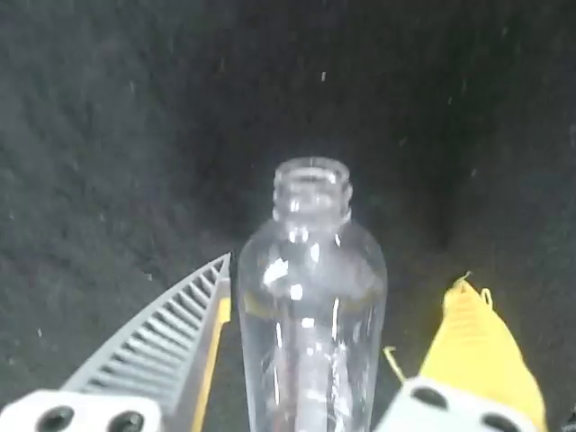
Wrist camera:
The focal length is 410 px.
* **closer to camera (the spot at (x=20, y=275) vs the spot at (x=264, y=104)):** spot at (x=264, y=104)
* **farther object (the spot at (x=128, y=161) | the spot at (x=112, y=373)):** spot at (x=128, y=161)
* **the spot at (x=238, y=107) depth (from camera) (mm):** 115
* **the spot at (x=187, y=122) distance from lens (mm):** 116
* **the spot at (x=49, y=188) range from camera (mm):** 123
